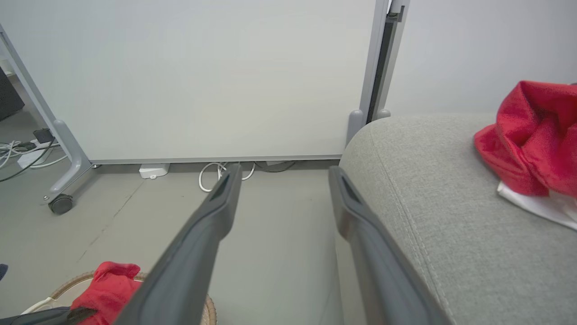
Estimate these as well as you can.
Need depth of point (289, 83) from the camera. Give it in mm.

604

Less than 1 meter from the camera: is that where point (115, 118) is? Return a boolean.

True

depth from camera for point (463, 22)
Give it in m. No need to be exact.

0.50

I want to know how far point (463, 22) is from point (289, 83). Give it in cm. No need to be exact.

44

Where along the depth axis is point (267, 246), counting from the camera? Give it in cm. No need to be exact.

57

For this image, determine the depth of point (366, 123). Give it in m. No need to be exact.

0.69

